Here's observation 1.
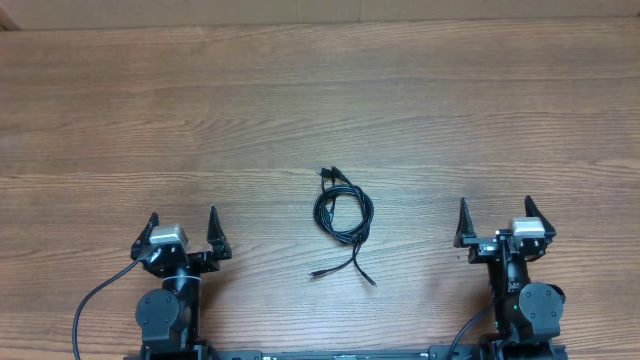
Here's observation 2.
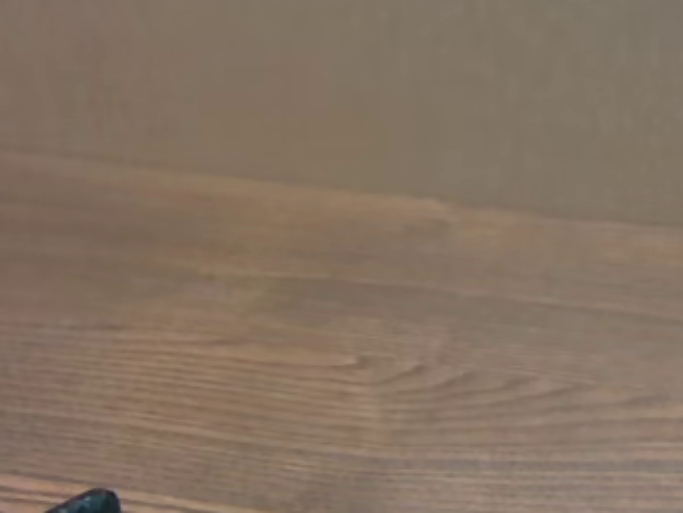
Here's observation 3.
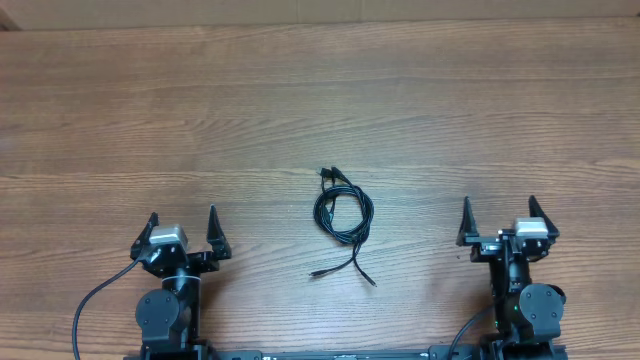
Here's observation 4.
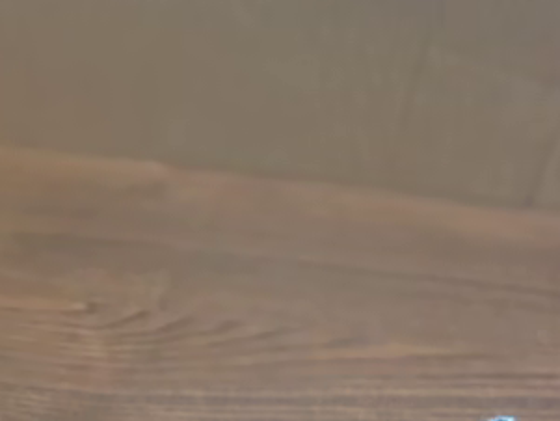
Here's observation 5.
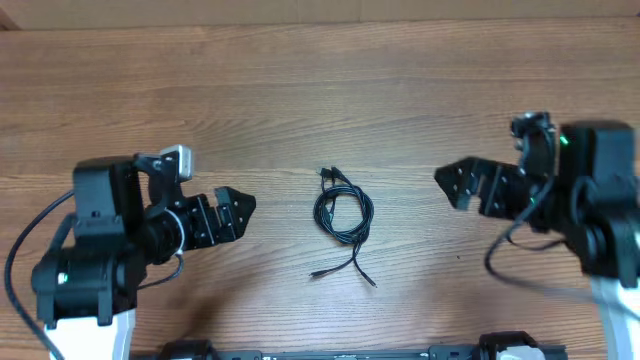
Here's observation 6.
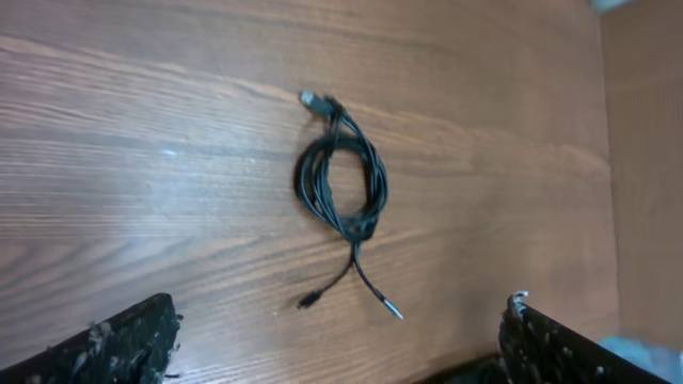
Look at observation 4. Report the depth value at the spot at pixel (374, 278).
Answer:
~48.3 cm
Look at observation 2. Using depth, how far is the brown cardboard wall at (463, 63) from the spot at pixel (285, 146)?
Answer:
~18.0 cm
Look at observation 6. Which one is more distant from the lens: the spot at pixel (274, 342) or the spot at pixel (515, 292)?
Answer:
The spot at pixel (515, 292)
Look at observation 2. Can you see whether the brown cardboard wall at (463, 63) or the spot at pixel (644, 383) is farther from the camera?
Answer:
The brown cardboard wall at (463, 63)
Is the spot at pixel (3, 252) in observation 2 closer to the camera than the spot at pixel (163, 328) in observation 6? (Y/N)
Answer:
N
